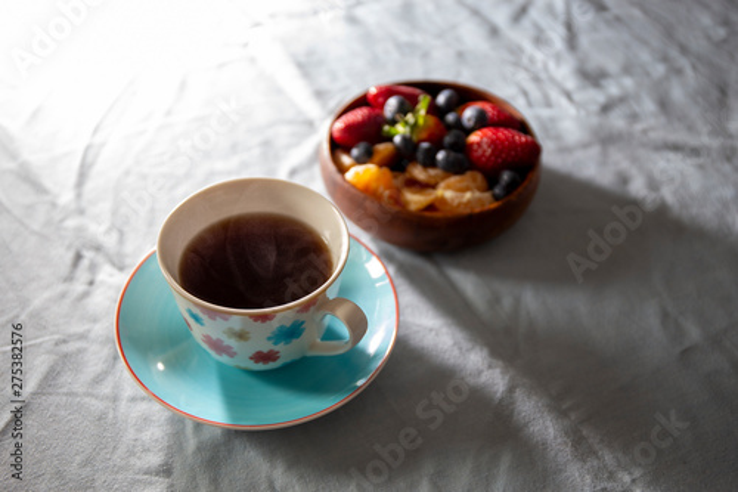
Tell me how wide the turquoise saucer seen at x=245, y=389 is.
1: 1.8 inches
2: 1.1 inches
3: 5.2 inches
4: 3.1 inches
3
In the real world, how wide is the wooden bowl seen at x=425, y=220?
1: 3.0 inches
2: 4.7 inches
2
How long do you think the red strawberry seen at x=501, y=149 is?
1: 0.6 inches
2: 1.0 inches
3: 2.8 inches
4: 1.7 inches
4
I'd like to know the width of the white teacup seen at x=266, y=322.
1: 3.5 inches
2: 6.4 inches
1
